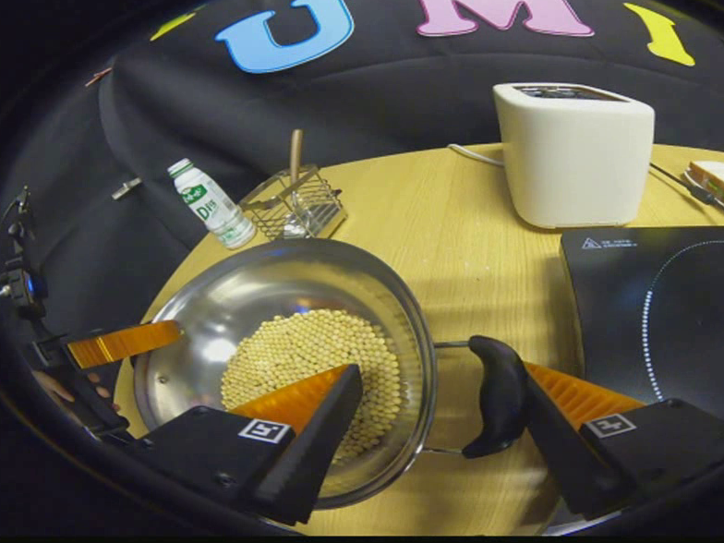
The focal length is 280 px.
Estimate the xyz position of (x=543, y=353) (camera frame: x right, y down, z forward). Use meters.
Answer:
(0.127, 0.068, 0.162)

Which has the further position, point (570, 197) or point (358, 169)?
point (358, 169)

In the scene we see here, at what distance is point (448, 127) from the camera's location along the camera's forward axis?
54.7cm

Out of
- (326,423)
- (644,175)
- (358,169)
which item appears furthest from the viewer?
(358,169)

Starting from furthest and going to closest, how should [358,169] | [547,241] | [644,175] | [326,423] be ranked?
[358,169] > [547,241] > [644,175] > [326,423]

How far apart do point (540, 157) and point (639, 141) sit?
0.099 meters

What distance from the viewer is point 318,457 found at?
0.254ft

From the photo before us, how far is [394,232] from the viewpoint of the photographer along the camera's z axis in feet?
1.124

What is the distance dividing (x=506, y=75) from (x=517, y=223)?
44.2 centimetres

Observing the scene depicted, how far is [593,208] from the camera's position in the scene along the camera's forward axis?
0.186 meters

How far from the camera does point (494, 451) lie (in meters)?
0.079

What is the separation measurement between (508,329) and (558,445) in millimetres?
139

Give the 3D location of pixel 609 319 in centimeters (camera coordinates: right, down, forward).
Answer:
(13.7, 3.2, 10.8)

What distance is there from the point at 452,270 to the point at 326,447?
217mm

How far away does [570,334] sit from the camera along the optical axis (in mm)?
160

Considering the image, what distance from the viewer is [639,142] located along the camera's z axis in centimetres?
10.6

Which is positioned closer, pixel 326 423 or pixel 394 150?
pixel 326 423

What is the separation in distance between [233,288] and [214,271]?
0.028 meters

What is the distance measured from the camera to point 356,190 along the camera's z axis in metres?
0.480

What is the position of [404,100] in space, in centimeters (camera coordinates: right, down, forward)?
(6.6, -44.0, 51.0)

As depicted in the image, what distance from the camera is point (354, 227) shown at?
15.23 inches

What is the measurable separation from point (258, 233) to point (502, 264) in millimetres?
441

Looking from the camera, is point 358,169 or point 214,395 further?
point 358,169
